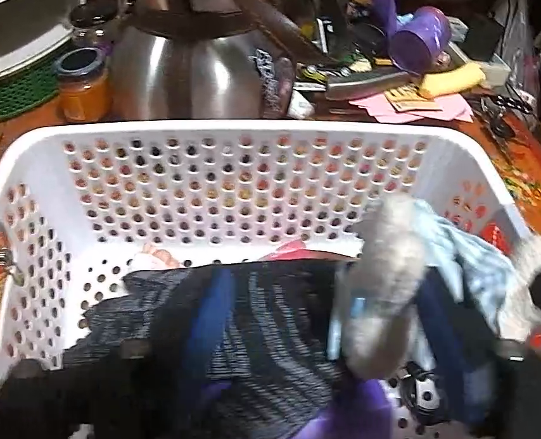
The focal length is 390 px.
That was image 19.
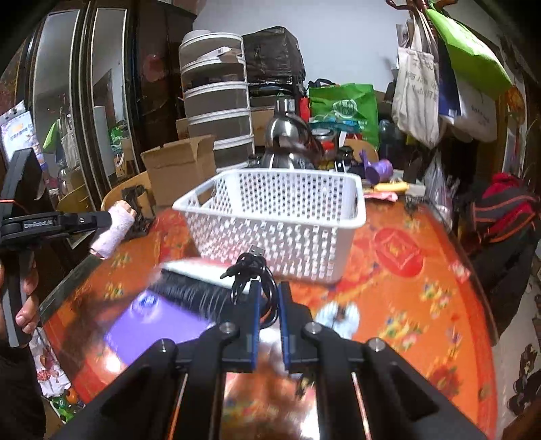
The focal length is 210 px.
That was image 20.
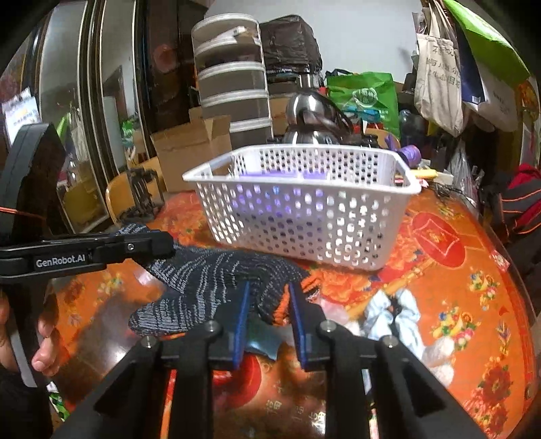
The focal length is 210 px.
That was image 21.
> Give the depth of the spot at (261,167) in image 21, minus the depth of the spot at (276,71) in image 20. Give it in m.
-0.424
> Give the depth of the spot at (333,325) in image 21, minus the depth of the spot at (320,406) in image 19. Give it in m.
-0.065
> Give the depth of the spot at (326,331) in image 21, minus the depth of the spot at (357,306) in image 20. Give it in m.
-0.207
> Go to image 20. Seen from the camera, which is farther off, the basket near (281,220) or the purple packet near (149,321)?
basket
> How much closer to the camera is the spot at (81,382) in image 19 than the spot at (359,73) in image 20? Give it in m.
0.920
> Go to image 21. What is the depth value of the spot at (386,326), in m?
0.131
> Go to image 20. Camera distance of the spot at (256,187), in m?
0.485
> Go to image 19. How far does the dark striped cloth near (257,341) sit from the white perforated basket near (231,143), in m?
0.129
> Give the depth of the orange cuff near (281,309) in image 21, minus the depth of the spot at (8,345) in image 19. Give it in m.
-0.073
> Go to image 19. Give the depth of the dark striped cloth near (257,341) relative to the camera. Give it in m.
0.153
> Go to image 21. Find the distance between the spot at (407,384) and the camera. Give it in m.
0.046
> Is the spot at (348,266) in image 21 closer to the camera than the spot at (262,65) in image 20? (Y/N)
Y
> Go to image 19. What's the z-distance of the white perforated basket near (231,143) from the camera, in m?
0.236
